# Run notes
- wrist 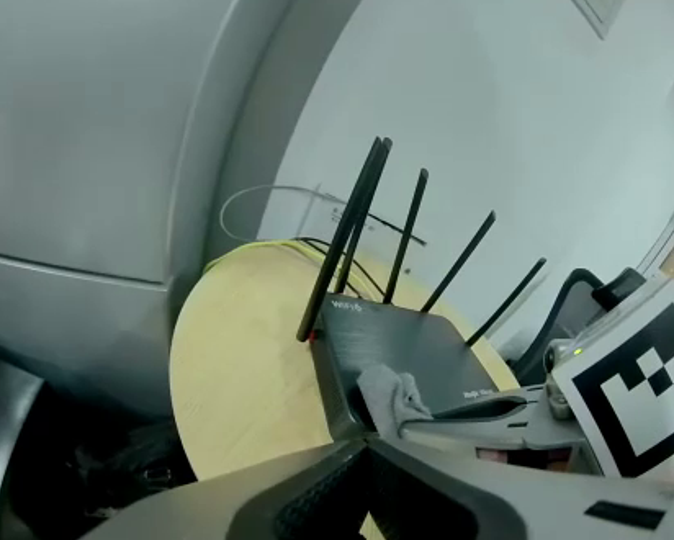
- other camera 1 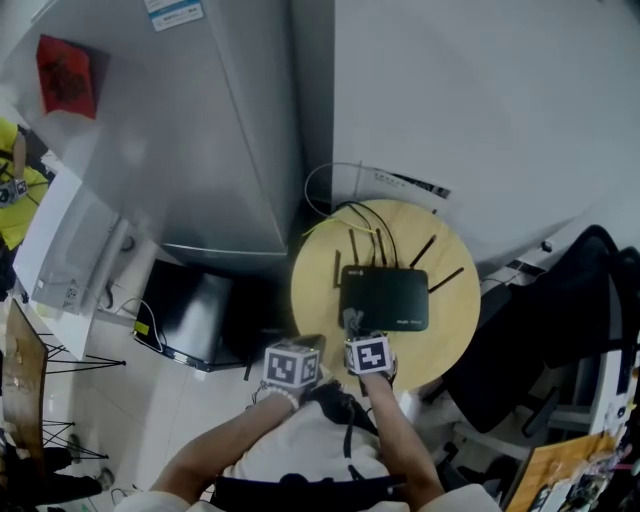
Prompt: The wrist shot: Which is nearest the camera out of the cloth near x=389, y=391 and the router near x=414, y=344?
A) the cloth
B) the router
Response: A

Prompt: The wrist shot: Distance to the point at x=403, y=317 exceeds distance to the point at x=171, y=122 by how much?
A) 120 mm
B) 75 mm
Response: A

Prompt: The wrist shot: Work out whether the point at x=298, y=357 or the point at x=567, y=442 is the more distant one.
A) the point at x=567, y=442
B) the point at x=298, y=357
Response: B

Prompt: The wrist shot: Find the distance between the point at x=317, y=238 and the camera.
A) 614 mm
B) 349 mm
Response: A

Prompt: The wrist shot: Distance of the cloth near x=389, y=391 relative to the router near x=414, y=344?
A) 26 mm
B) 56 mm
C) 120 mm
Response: C

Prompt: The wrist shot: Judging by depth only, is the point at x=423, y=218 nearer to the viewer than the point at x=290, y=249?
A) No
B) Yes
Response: A

